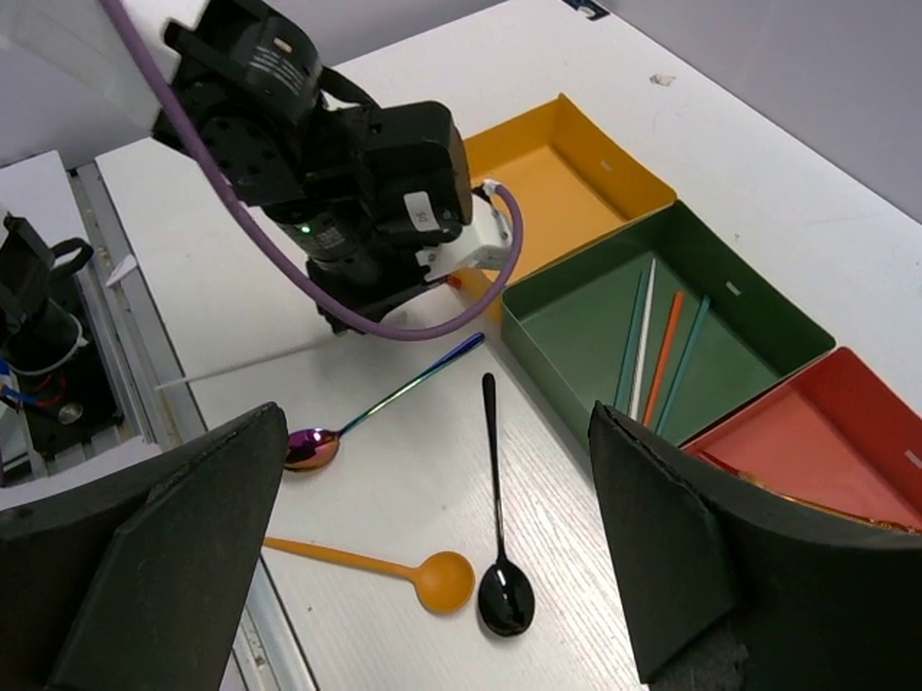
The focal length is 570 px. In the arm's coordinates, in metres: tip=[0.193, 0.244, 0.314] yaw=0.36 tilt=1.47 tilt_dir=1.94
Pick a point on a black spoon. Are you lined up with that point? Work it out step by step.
Black spoon: at (504, 596)
Spot straight below the gripper: (462, 608)
Gap right in the picture: about 0.029 m
Gap up in the picture: about 0.006 m
Picture right, in the arm's axes = (cos(yaw), sin(yaw)) = (cos(0.36), sin(0.36)) = (0.936, 0.352)
Picture up, in the arm's axes = (-sin(yaw), cos(yaw)) = (-0.352, 0.936)
Move = gap right * picture right + gap up * picture up = 0.029 * (0.936, 0.352) + 0.006 * (-0.352, 0.936) = (0.025, 0.016) m
New position = tip + move = (0.193, 0.244) + (0.025, 0.016) = (0.218, 0.260) m
Distance to move = sqrt(0.025^2 + 0.016^2) = 0.030 m
Lined up (within 0.02 m)? 0.030 >= 0.02, so no
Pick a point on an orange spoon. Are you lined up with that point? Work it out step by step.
Orange spoon: at (442, 579)
Spot straight below the gripper: (462, 608)
Gap right in the picture: about -0.014 m
Gap up in the picture: about 0.019 m
Picture right, in the arm's axes = (cos(yaw), sin(yaw)) = (cos(0.36), sin(0.36)) = (0.936, 0.352)
Picture up, in the arm's axes = (-sin(yaw), cos(yaw)) = (-0.352, 0.936)
Move = gap right * picture right + gap up * picture up = -0.014 * (0.936, 0.352) + 0.019 * (-0.352, 0.936) = (-0.020, 0.013) m
New position = tip + move = (0.193, 0.244) + (-0.020, 0.013) = (0.173, 0.257) m
Distance to move = sqrt((-0.020)^2 + 0.013^2) = 0.024 m
Lined up (within 0.02 m)? 0.024 >= 0.02, so no
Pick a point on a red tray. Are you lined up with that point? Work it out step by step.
Red tray: at (830, 439)
Spot straight below the gripper: (462, 608)
Gap right in the picture: about 0.299 m
Gap up in the picture: about 0.128 m
Picture right, in the arm's axes = (cos(yaw), sin(yaw)) = (cos(0.36), sin(0.36)) = (0.936, 0.352)
Picture up, in the arm's axes = (-sin(yaw), cos(yaw)) = (-0.352, 0.936)
Move = gap right * picture right + gap up * picture up = 0.299 * (0.936, 0.352) + 0.128 * (-0.352, 0.936) = (0.235, 0.225) m
New position = tip + move = (0.193, 0.244) + (0.235, 0.225) = (0.428, 0.469) m
Distance to move = sqrt(0.235^2 + 0.225^2) = 0.325 m
Lined up (within 0.02 m)? 0.325 >= 0.02, so no
